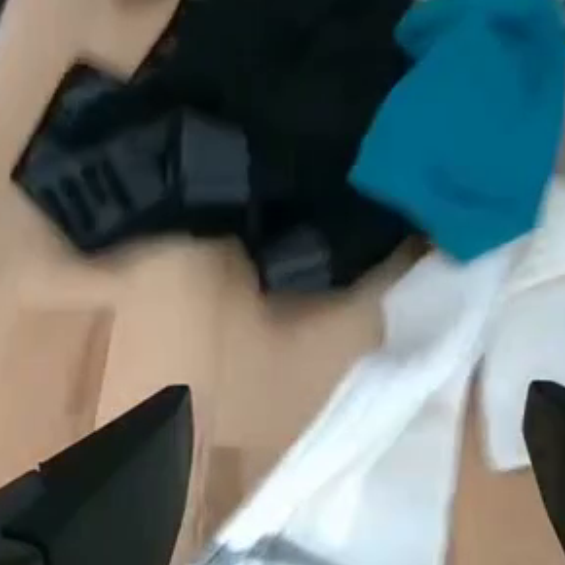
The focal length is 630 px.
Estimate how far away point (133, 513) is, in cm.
7.6
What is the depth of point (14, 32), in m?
0.35
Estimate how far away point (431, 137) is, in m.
0.25
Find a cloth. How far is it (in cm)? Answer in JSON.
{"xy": [456, 162], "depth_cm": 24.8}
